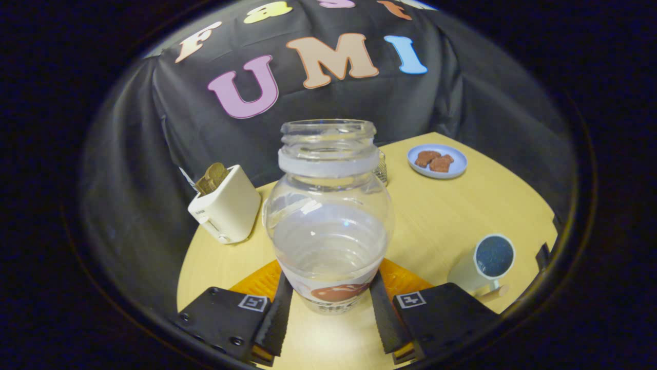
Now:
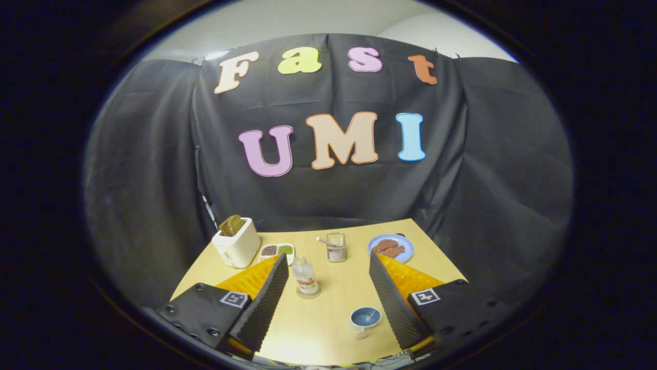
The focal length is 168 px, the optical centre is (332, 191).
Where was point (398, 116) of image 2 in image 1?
[386, 38]
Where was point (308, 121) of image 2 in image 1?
[289, 45]
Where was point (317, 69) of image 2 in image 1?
[288, 11]
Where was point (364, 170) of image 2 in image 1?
[366, 85]
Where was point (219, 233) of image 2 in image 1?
[198, 195]
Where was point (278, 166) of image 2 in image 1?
[262, 100]
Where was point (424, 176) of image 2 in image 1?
[433, 88]
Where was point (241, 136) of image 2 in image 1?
[211, 85]
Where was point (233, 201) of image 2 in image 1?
[215, 158]
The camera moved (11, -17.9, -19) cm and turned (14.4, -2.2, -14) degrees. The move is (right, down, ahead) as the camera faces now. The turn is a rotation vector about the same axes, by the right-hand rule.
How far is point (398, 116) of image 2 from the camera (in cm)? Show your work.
In image 1: (386, 38)
Lens distortion: too large to triangulate
Depth by eye ~ 75.4 cm
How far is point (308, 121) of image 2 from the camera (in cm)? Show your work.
In image 1: (289, 45)
Lens distortion: too large to triangulate
Depth by eye ~ 74.0 cm
